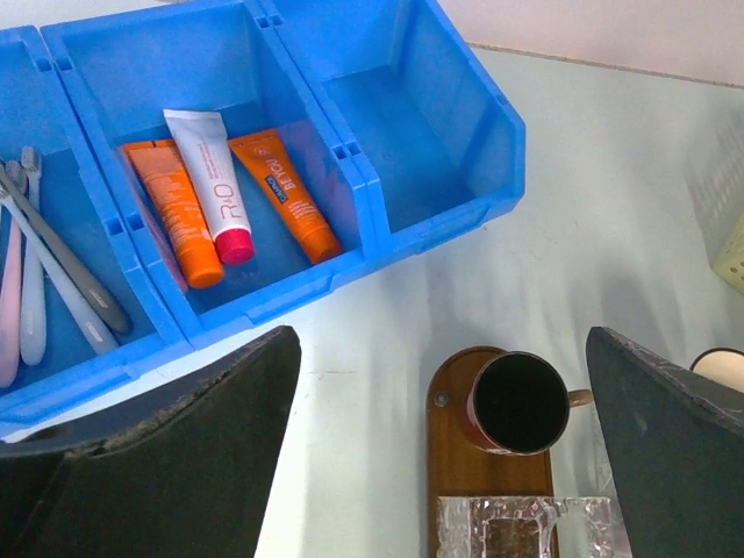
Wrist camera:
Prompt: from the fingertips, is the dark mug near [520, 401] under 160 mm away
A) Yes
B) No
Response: B) No

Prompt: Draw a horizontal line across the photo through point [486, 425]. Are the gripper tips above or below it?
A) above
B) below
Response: A) above

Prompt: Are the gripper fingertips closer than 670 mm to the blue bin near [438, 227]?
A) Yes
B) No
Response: A) Yes

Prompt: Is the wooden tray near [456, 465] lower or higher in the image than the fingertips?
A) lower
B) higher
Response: A) lower

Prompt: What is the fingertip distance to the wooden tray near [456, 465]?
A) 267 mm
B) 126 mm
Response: A) 267 mm

